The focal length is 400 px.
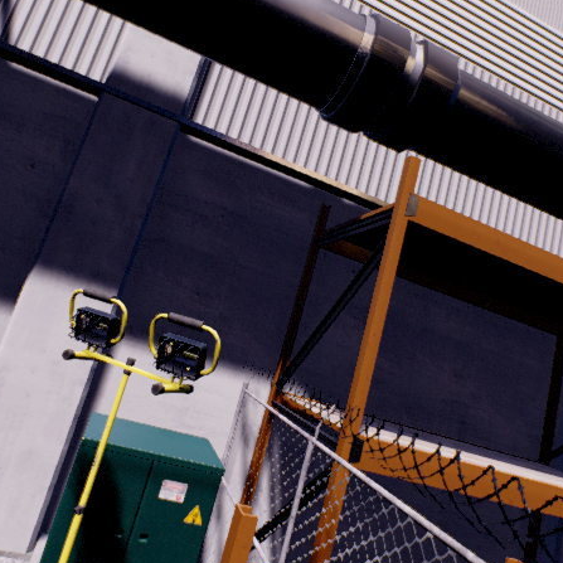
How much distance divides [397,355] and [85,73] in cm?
554

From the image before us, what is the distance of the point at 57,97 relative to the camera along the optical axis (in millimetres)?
4499

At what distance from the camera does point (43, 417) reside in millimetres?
4107

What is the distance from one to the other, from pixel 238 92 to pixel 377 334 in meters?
3.74

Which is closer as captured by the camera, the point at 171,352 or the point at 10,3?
the point at 171,352

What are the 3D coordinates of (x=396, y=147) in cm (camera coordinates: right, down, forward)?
(137, -163, 498)

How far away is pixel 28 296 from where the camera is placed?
13.5 ft

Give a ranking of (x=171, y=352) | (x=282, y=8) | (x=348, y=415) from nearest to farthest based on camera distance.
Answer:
(x=171, y=352) → (x=348, y=415) → (x=282, y=8)

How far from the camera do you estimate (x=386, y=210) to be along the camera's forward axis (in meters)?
4.23

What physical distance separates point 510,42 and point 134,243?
23.6 ft

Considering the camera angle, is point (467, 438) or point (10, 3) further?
point (467, 438)

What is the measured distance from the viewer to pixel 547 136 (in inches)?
196

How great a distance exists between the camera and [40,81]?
14.6ft

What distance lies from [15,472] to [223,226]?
353 cm

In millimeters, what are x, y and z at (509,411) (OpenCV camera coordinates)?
(3438, 1963, 6583)

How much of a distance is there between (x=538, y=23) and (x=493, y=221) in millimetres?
3853

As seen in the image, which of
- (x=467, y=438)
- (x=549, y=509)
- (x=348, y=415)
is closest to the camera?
(x=348, y=415)

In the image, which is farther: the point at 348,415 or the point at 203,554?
the point at 203,554

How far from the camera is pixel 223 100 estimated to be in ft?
17.2

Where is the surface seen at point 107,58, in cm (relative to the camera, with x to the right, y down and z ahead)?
(-217, -278, 473)

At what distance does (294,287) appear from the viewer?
17.8 feet

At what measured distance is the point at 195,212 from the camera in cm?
502

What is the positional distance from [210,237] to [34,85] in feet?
8.98
